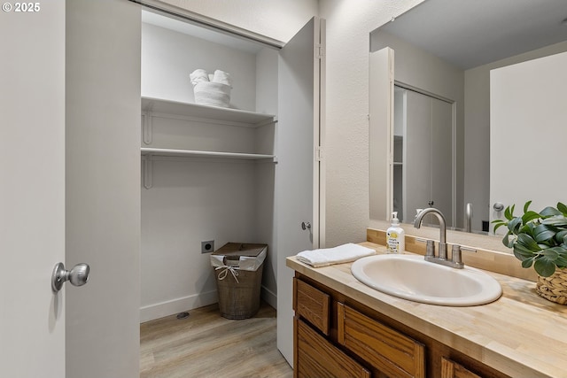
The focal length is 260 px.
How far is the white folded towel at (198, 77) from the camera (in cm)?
223.8
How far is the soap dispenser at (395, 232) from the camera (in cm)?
120.6
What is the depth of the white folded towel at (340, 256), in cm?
113.6
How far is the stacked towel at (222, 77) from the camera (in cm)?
224.6
